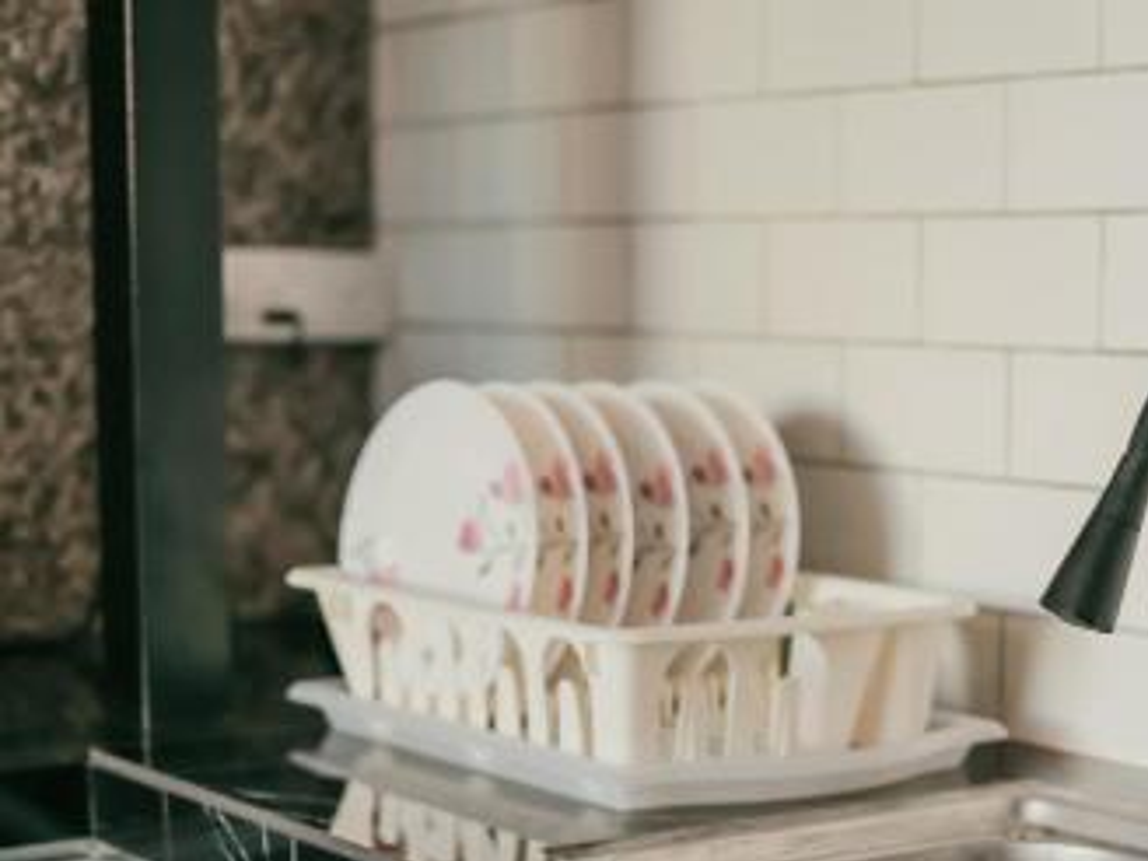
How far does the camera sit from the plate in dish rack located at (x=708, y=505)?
2.74 meters
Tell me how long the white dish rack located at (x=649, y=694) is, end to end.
0.46 meters
